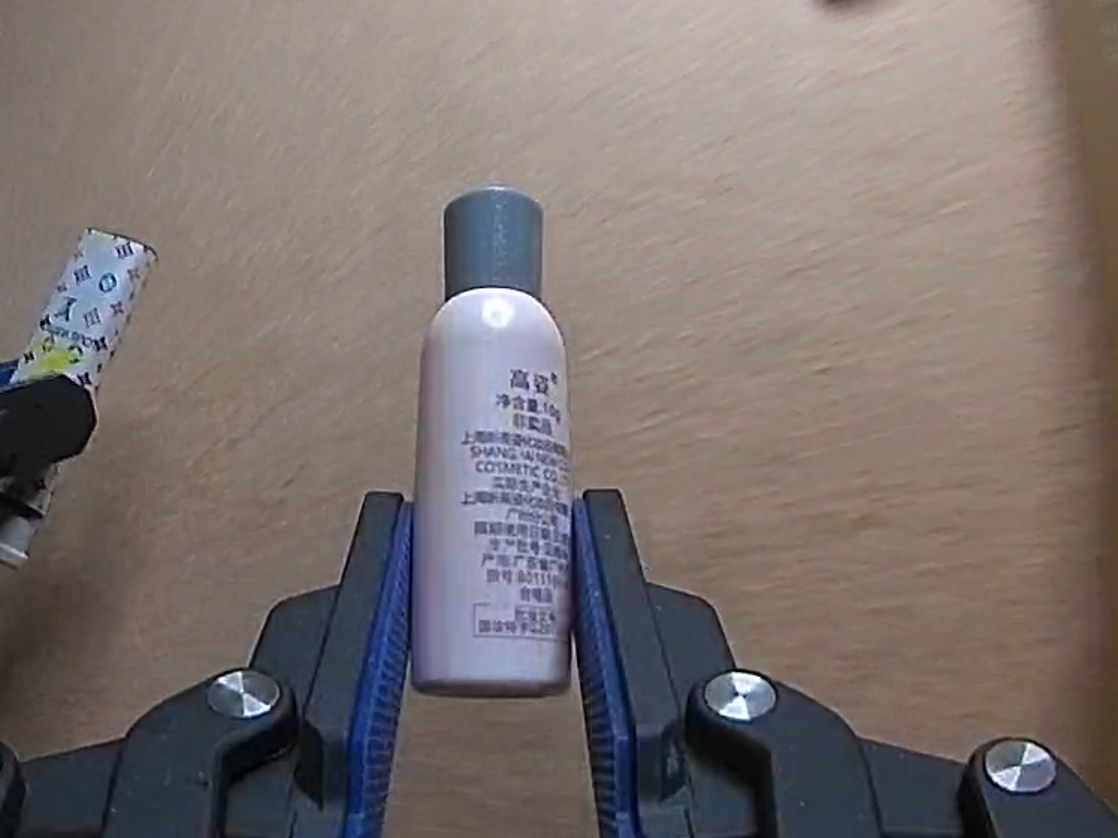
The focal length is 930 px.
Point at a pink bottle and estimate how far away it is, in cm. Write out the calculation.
Position in the image: (493, 442)
Edges: (417, 442), (567, 442)
Apparent size = 567 - 417 = 150 px
Physical size ≈ 1.9 cm
Distance from the camera = focal length * physical size / apparent size = 930 * 1.9 / 150 = 11.8 cm
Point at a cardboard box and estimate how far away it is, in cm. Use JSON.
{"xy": [1106, 84], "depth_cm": 15.0}
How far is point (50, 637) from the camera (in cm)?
21.5
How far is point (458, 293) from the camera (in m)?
0.127
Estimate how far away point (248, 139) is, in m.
0.284
